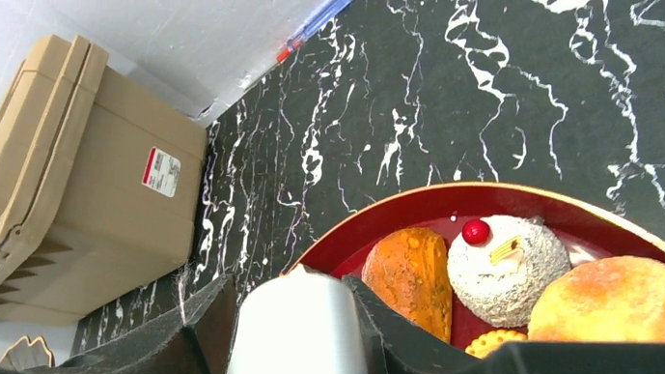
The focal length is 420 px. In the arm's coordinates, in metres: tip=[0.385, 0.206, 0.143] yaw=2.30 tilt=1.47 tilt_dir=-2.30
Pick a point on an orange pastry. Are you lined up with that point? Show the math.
Orange pastry: pixel (623, 300)
Going straight down, the gripper lands at: (463, 352)
Gap right in the picture: about 0.082 m
Gap up in the picture: about -0.006 m (measured parallel to the ground, though from here the point appears above the landing spot)
Picture right, in the arm's axes = (cos(yaw), sin(yaw)) = (cos(2.30), sin(2.30)) = (-0.666, 0.746)
Picture up, in the arm's axes = (-sin(yaw), cos(yaw)) = (-0.746, -0.666)
Move = gap right * picture right + gap up * picture up = 0.082 * (-0.666, 0.746) + (-0.006) * (-0.746, -0.666) = (-0.050, 0.065) m
Target = tip + move = (0.385, 0.206) + (-0.050, 0.065) = (0.335, 0.271) m
Distance to move = sqrt((-0.050)^2 + 0.065^2) = 0.082 m
Lined up (within 0.02 m)? 0.082 >= 0.02, so no
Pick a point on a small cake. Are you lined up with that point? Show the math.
Small cake: pixel (509, 256)
Going straight down, the gripper lands at: (463, 352)
Gap right in the picture: about 0.048 m
Gap up in the picture: about 0.027 m
Picture right, in the arm's axes = (cos(yaw), sin(yaw)) = (cos(2.30), sin(2.30)) = (-0.666, 0.746)
Picture up, in the arm's axes = (-sin(yaw), cos(yaw)) = (-0.746, -0.666)
Move = gap right * picture right + gap up * picture up = 0.048 * (-0.666, 0.746) + 0.027 * (-0.746, -0.666) = (-0.052, 0.018) m
Target = tip + move = (0.385, 0.206) + (-0.052, 0.018) = (0.333, 0.224) m
Distance to move = sqrt((-0.052)^2 + 0.018^2) = 0.055 m
Lined up (within 0.02 m)? 0.055 >= 0.02, so no
